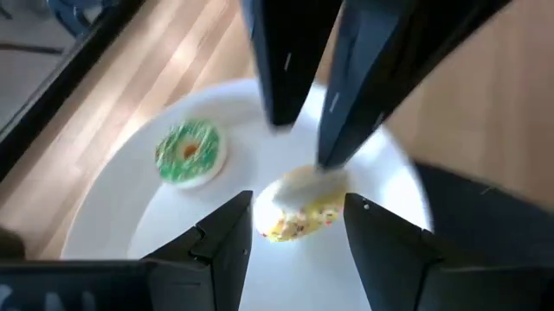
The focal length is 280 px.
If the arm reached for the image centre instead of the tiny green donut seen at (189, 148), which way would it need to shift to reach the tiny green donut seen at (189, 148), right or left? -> left
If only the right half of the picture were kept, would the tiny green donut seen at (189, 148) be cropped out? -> yes
